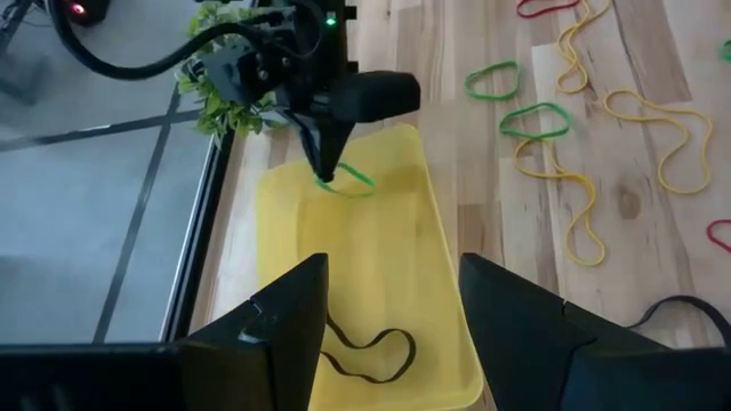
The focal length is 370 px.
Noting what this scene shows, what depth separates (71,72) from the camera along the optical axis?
2.734 meters

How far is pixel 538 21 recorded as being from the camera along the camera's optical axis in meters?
0.437

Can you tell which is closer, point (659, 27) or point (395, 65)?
point (659, 27)

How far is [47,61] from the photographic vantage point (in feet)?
9.604

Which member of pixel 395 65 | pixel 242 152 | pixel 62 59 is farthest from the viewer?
pixel 62 59

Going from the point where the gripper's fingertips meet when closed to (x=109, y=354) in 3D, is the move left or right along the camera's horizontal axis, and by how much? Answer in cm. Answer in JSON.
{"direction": "left", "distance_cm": 3.4}

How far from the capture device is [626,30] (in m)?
0.394

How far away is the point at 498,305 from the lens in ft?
0.268

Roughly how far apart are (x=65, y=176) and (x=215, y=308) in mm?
2518

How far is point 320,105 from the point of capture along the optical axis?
0.294 metres

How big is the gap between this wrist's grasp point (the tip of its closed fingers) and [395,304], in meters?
0.274

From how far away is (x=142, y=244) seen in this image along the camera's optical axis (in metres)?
1.827

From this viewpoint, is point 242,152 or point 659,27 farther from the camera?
point 242,152

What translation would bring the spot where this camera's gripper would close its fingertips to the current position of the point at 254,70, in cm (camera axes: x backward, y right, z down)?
(-17.0, -9.7, -12.4)

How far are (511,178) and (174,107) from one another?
2.258m

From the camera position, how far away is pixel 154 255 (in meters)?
1.770

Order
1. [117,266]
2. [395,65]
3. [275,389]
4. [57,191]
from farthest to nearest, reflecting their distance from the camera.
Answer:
[57,191]
[117,266]
[395,65]
[275,389]

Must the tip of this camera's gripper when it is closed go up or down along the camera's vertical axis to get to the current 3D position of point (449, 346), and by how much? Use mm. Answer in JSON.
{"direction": "down", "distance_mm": 108}

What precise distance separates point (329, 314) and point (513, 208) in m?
0.218

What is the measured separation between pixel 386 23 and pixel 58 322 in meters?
2.205

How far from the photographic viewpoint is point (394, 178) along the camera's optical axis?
42.5 centimetres

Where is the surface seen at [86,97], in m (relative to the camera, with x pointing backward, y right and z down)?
(-2.532, -1.953, -0.771)

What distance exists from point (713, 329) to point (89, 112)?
10.280 feet

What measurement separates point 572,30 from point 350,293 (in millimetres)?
388

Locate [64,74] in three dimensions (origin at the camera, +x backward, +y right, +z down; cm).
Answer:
(-276.1, -229.4, -101.3)

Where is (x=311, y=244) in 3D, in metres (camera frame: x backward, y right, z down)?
(-0.431, -0.066, 0.042)

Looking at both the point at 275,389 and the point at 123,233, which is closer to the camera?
the point at 275,389
